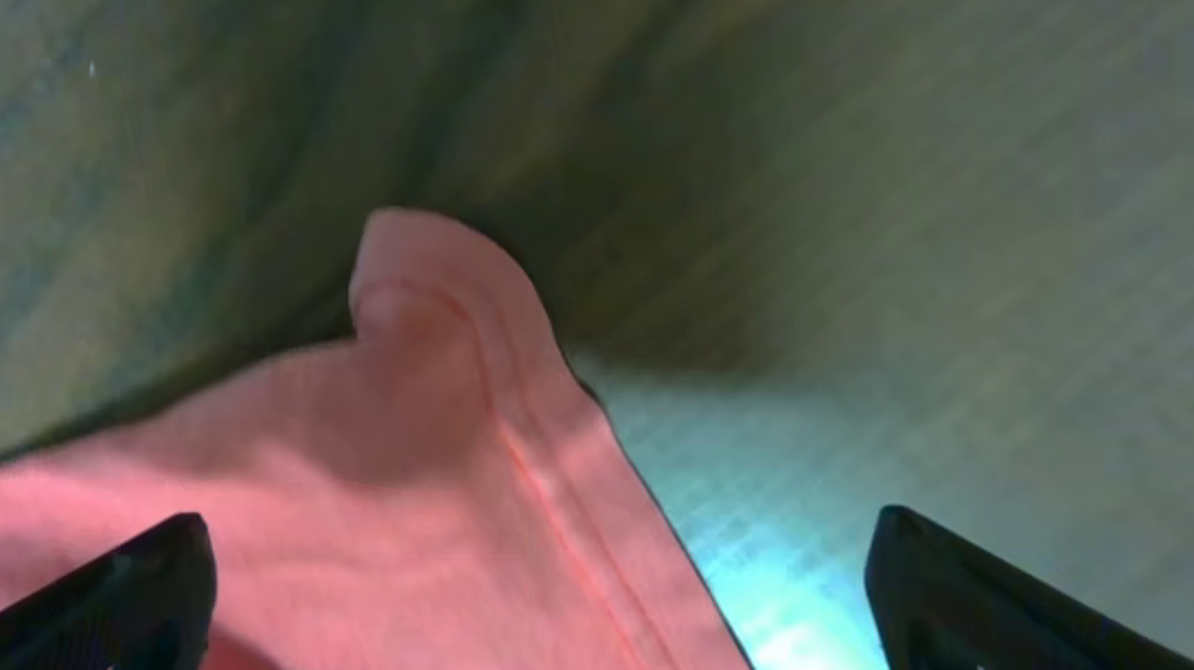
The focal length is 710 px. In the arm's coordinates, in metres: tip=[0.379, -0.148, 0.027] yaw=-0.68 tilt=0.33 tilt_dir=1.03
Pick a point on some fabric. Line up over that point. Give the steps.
Fabric: pixel (456, 572)
Spot straight below the gripper: (544, 479)
Gap right in the image ≈ -0.017 m
Gap up in the image ≈ -0.019 m
Image right, in the arm's axes = (cos(yaw), sin(yaw)) = (cos(-0.68), sin(-0.68)) = (0.778, -0.629)
Image up, in the arm's axes = (-sin(yaw), cos(yaw)) = (0.629, 0.778)
Move = gap right × image right + gap up × image up = -0.017 × (0.778, -0.629) + (-0.019) × (0.629, 0.778) = (-0.025, -0.004) m
Goal = tip + move = (0.379, -0.148) + (-0.025, -0.004) = (0.354, -0.152) m
Distance to move = √((-0.025)² + (-0.004)²) = 0.025 m
Already lined up (within 0.02 m)? 0.025 ≥ 0.02, so no
